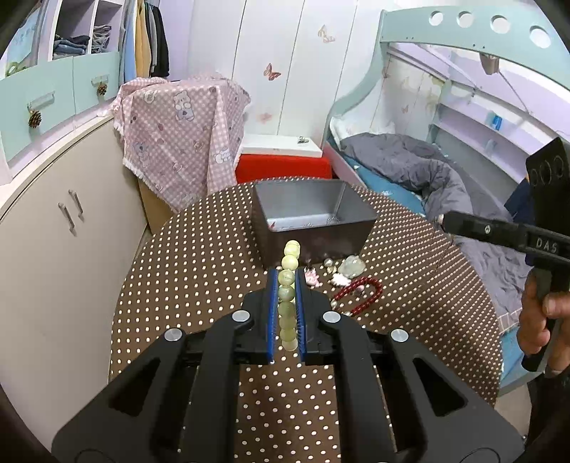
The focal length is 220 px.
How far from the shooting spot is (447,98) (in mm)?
1439

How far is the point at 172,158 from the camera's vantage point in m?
0.851

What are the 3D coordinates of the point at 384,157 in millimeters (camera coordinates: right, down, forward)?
(618, -391, 1243)

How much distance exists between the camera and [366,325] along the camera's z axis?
8.33 inches

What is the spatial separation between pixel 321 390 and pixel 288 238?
157mm

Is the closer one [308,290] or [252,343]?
[252,343]

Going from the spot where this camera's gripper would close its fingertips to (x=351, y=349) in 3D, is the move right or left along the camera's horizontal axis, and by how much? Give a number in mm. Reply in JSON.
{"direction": "right", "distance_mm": 21}

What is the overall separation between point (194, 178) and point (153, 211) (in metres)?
0.350

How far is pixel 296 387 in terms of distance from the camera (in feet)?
0.505

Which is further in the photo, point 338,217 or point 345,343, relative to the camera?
point 338,217

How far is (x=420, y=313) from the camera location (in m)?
0.227

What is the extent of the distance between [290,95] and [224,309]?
1.595 meters

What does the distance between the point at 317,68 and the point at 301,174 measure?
0.821 m

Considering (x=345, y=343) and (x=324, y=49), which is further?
(x=324, y=49)

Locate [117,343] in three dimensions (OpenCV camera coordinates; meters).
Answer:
(-0.168, 0.123, 0.144)

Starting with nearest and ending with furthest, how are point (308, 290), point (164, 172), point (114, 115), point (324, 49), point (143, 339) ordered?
point (308, 290)
point (143, 339)
point (114, 115)
point (164, 172)
point (324, 49)

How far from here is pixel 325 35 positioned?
1146 millimetres

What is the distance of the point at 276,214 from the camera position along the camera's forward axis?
32.7cm

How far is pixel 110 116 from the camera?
23.29 inches

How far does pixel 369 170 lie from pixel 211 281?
124.1 centimetres

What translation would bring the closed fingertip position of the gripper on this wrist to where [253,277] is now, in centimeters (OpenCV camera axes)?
(-3.8, 3.1, 11.5)

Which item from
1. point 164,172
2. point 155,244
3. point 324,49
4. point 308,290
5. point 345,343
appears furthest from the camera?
point 324,49

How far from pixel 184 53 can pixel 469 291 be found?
1724mm

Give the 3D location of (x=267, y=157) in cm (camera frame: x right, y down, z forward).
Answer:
(-12.3, -40.5, 137.1)

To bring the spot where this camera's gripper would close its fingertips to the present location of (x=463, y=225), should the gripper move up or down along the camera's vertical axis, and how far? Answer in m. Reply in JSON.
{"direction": "up", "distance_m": 0.030}

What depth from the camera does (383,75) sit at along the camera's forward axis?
138.0 centimetres

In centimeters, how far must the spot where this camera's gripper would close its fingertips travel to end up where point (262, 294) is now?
3.8
